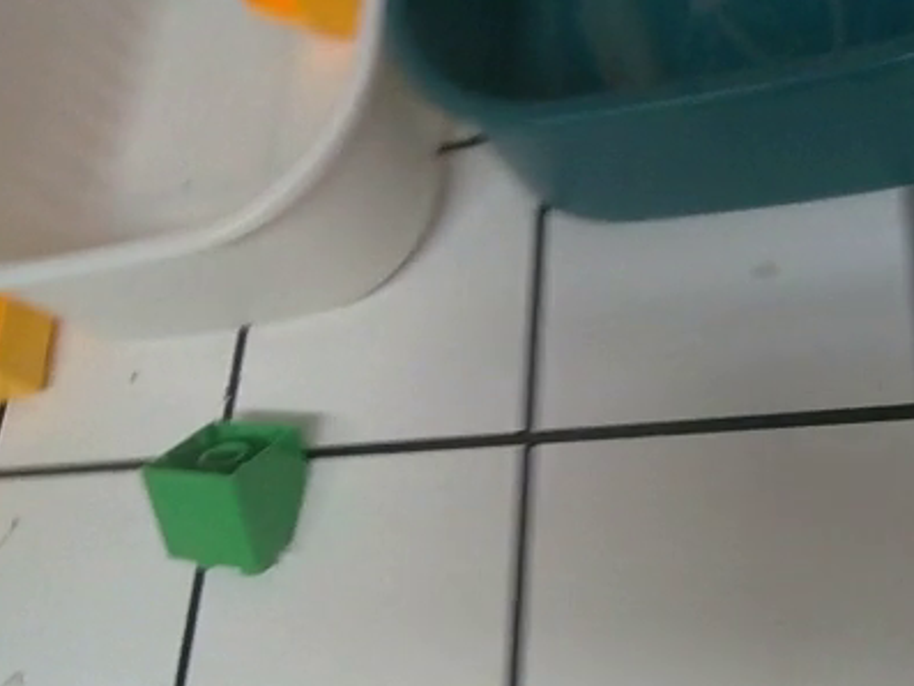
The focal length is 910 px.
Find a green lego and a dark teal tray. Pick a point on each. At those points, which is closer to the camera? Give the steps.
Green lego: at (224, 486), depth ~ 23.3 cm
Dark teal tray: at (903, 65), depth ~ 16.9 cm
Compare the depths: 16.9 < 23.3
Answer: dark teal tray
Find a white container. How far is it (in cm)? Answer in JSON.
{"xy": [146, 157], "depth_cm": 33.3}
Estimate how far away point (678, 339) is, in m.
0.235
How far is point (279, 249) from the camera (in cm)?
23.2
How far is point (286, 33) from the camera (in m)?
0.330
